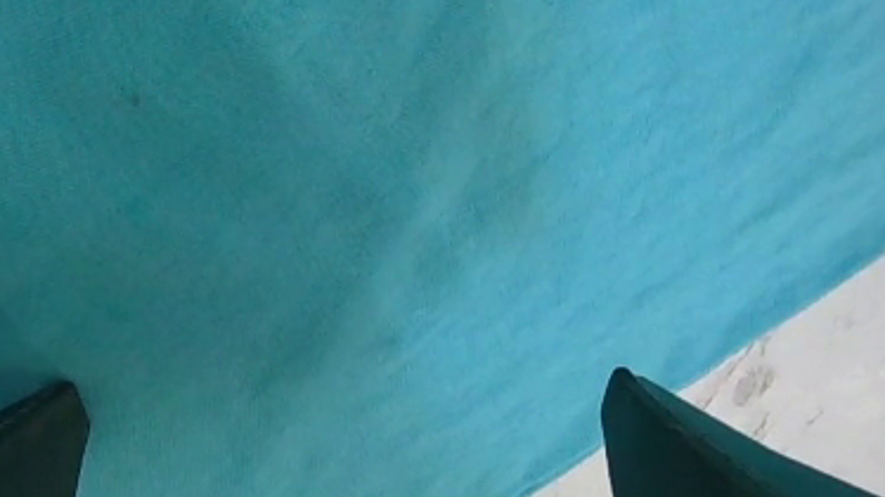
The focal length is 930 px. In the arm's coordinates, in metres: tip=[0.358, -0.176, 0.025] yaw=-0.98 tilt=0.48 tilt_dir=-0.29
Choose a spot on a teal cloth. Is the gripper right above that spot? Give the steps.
Teal cloth: pixel (285, 138)
Going straight down, the gripper lands at: (299, 339)
Offset right in the image ~ -0.001 m
Offset up in the image ~ 0.039 m
Image right, in the arm's axes = (cos(yaw), sin(yaw)) = (cos(-0.98), sin(-0.98)) = (0.557, -0.830)
Image up, in the arm's axes = (-sin(yaw), cos(yaw)) = (0.830, 0.557)
Move = offset right * image right + offset up * image up = -0.001 * (0.557, -0.830) + 0.039 * (0.830, 0.557) = (0.032, 0.023) m
Target = tip + move = (0.358, -0.176) + (0.032, 0.023) = (0.390, -0.153) m
Distance to move = sqrt(0.032**2 + 0.023**2) = 0.039 m
Lined up (within 0.02 m)? 0.039 >= 0.02, so no
